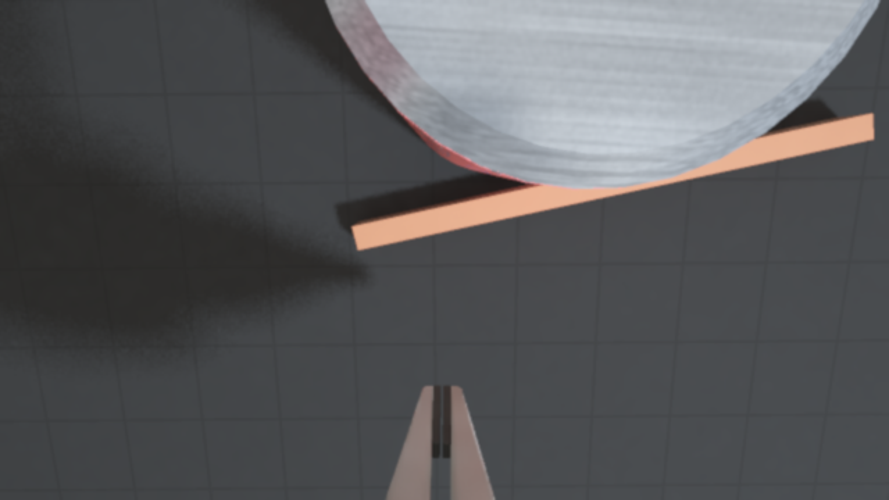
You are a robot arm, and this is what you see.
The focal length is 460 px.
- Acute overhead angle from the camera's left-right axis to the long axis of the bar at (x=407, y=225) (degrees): 12
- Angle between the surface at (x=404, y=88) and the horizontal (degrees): 45
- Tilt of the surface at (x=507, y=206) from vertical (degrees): 90
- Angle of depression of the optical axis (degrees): 79
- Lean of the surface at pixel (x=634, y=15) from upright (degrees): 90
